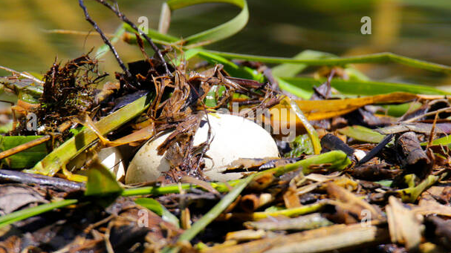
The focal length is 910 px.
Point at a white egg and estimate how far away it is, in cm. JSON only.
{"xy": [218, 152], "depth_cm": 34.0}
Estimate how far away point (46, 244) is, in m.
0.308
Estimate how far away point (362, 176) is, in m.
0.343
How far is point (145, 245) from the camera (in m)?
0.301
